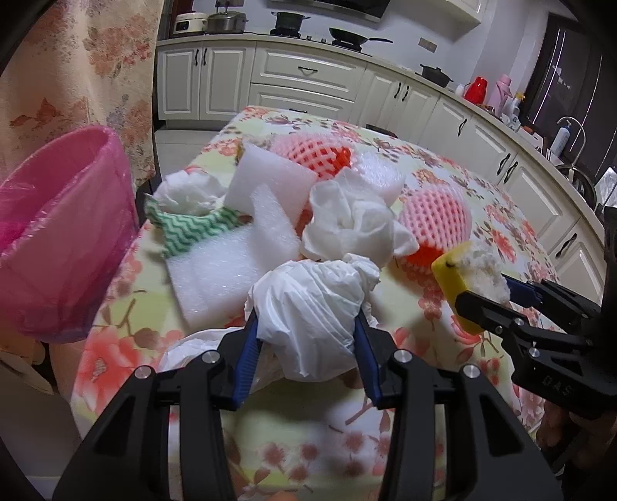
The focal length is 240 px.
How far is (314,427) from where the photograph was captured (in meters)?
0.128

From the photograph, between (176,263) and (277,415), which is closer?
(277,415)

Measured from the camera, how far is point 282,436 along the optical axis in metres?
0.120

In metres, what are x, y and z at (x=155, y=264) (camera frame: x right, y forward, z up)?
(-0.130, 0.176, -0.009)

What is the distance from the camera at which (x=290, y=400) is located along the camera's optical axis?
5.39 inches

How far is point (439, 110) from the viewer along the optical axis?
50.70 inches

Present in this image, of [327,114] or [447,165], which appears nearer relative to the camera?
[447,165]

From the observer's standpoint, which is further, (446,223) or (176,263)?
(446,223)

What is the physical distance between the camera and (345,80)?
4.179 feet

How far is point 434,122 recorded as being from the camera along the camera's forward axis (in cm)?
136.2

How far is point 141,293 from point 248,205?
0.377 feet

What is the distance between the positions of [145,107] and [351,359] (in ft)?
2.147

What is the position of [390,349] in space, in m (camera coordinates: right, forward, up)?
(0.033, 0.084, -0.037)

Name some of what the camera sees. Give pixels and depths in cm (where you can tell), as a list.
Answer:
- knotted white plastic bag (309, 308): 10.1 cm
- flowered tablecloth (436, 181)
- green zigzag cloth (185, 231): 16.2 cm
- pink bag (54, 239)

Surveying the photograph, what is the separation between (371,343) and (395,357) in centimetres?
1.4

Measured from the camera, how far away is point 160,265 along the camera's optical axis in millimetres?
177

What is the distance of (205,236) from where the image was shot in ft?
0.548

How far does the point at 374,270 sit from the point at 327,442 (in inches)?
4.71
